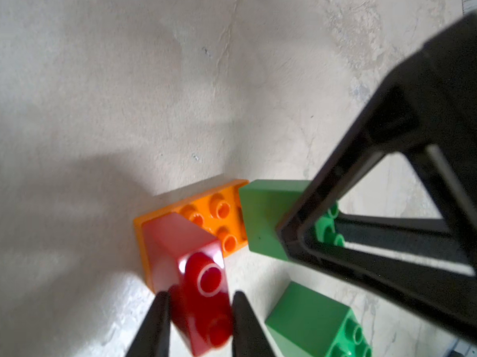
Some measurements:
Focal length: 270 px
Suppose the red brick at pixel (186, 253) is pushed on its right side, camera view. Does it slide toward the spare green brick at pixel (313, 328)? no
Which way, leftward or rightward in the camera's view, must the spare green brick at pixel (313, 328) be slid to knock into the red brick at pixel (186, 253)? leftward
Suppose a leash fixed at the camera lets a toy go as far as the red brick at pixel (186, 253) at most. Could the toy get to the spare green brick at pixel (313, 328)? no
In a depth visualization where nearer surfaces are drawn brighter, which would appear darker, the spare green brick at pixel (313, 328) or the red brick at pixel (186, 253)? the spare green brick
